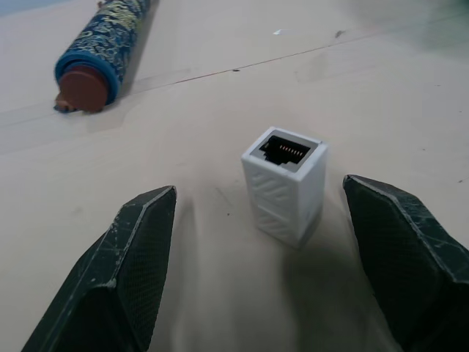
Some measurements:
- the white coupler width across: 27 mm
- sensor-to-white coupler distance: 81 mm
